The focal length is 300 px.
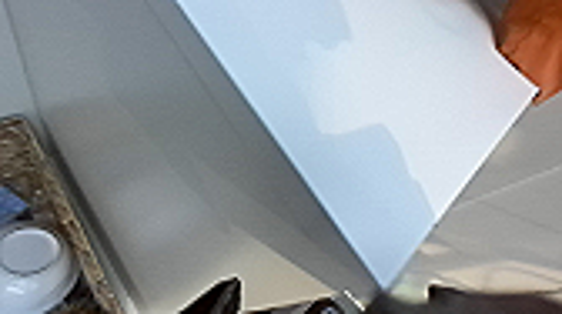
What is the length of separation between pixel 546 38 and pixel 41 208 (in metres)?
0.791

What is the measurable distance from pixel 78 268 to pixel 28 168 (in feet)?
0.713

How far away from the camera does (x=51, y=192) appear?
530 mm

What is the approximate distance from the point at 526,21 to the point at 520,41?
0.023m

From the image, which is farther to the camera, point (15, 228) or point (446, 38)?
point (15, 228)

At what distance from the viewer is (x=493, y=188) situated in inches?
19.61

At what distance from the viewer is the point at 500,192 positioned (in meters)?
0.496

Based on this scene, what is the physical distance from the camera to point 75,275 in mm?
546

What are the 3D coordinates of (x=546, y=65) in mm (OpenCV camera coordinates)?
(266, -99, 294)

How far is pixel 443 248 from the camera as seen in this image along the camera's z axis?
22.71 inches

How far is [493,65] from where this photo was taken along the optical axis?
279 mm

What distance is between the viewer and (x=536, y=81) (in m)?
0.301

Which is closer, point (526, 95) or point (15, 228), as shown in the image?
point (526, 95)

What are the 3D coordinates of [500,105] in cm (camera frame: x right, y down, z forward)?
(18.8, -5.1, 25.1)

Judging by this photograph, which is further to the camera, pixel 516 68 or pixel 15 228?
pixel 15 228

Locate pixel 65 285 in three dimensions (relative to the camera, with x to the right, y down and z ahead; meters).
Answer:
(-0.375, 0.214, 0.528)

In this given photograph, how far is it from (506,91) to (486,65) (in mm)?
30

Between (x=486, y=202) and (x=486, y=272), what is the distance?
15.6 cm

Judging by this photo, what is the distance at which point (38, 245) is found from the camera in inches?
20.23

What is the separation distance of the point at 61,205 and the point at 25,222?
0.305 feet

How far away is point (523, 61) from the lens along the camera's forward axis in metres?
0.297
